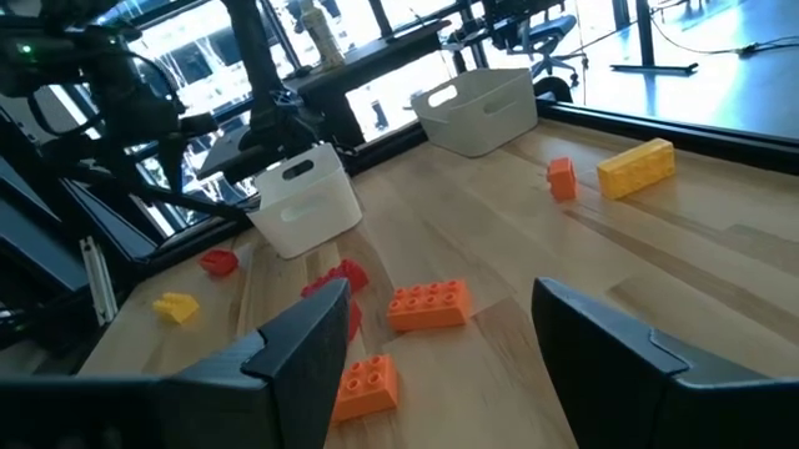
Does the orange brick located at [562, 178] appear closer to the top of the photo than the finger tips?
Yes.
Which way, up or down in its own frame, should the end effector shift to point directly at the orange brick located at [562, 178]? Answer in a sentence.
Move down.
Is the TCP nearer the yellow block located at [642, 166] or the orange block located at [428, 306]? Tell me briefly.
closer: the orange block
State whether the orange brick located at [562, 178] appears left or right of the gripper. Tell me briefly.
Right, judging by the image.
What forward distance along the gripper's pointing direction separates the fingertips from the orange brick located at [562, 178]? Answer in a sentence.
I'd say 29.9cm.
